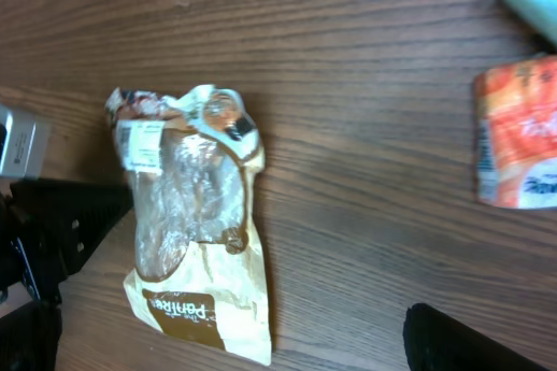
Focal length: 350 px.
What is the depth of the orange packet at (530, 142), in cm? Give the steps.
Real size: about 7.4 cm
Endpoints: (530, 60), (530, 208)
Apparent size = 208 - 60 = 148 px
Depth = focal length * real size / apparent size = 350 * 7.4 / 148 = 17.5 cm
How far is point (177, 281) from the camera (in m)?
0.29
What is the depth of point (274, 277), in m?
0.28
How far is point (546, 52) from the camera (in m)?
0.19
